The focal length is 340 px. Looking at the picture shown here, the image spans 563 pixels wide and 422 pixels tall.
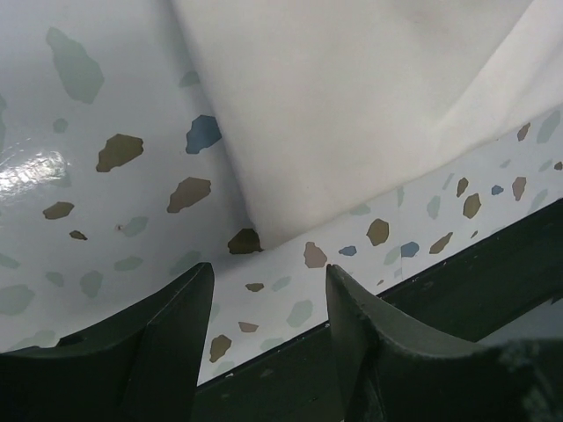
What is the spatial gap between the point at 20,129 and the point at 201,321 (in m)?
0.088

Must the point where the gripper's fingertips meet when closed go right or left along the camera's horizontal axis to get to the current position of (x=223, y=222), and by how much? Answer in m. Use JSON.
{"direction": "left", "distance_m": 0.021}

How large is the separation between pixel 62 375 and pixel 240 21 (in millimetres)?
110

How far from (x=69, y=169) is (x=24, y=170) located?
14 mm

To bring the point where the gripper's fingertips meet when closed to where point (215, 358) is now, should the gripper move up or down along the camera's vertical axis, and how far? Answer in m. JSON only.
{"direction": "down", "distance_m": 0.058}

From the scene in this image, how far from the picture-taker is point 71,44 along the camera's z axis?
4.15 inches

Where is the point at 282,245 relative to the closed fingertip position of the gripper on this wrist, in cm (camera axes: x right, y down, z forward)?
(0.6, -0.8, 2.6)

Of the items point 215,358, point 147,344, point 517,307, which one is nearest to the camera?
point 147,344

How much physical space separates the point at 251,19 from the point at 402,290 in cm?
18.6

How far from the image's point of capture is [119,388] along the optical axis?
0.063 m

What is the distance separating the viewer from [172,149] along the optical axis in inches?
5.20

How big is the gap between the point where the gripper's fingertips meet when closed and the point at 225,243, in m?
0.026

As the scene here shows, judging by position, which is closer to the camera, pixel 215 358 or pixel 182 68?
pixel 182 68

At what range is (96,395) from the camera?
0.183ft

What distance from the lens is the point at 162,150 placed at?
13.1 cm

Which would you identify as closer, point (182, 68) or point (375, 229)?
point (182, 68)

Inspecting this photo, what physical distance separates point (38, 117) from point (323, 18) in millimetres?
102

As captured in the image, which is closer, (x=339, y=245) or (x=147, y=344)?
(x=147, y=344)

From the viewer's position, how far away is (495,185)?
21.7 cm

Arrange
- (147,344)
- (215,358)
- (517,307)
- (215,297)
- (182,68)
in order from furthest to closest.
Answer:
(517,307) → (215,358) → (215,297) → (182,68) → (147,344)

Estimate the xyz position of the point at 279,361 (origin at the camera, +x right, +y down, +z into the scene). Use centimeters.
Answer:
(-0.5, 9.2, 21.3)

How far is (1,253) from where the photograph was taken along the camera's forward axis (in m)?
0.126

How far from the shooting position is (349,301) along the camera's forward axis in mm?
99

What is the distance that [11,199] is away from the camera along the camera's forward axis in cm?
11.9

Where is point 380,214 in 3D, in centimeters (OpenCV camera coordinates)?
(5.2, 0.0, 19.0)

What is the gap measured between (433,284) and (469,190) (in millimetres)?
70

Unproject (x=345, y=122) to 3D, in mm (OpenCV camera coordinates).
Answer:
(24, -38, 142)
